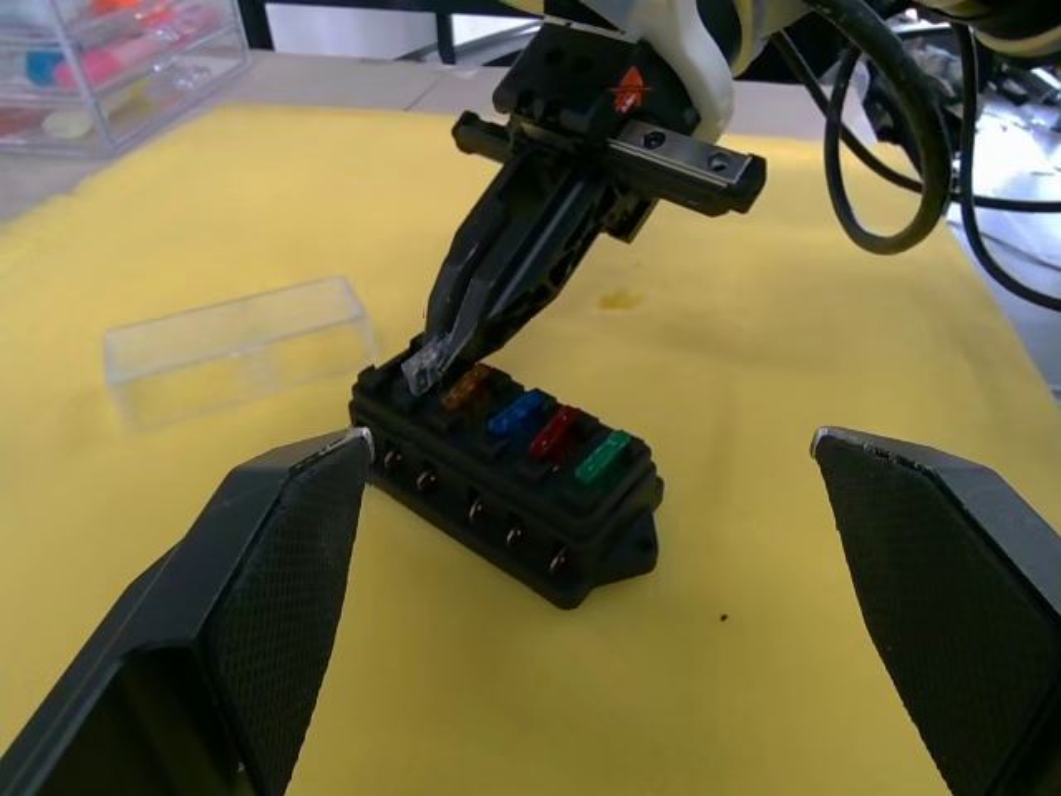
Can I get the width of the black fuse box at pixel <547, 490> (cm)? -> Roughly 4.8 cm
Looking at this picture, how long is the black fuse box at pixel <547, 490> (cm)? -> Roughly 10.1 cm
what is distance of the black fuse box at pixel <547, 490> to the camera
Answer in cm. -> Roughly 16.7 cm
